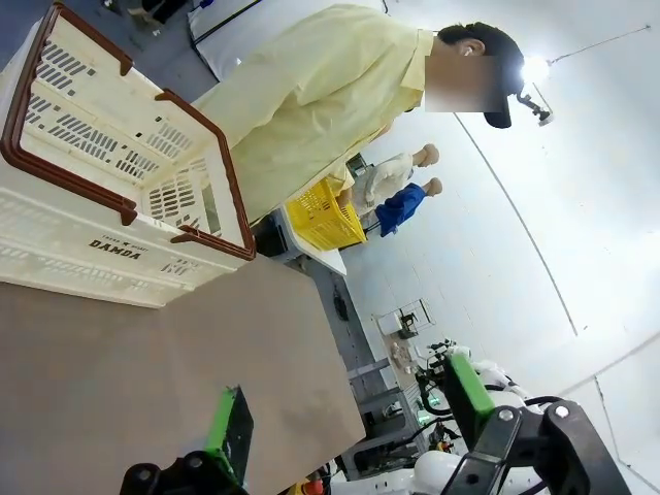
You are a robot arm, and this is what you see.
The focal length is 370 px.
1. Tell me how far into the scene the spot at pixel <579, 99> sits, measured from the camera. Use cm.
397.4 cm
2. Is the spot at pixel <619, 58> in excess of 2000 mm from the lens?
yes
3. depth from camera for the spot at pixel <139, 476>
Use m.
0.080 m
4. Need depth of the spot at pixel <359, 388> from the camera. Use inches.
134.5 in
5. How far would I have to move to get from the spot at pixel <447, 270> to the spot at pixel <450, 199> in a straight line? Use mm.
911 mm
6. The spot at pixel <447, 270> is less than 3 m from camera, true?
no
